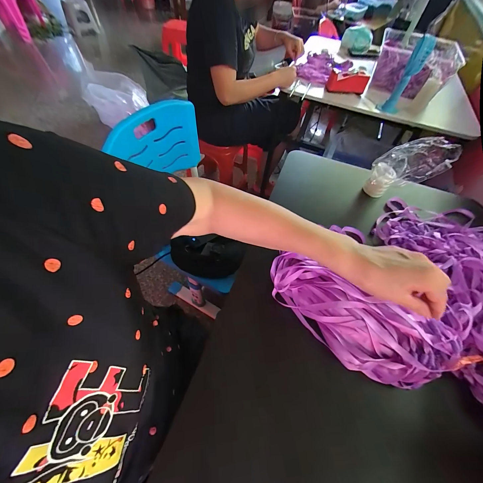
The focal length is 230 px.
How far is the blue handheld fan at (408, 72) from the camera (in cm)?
82.9
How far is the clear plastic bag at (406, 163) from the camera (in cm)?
47.2
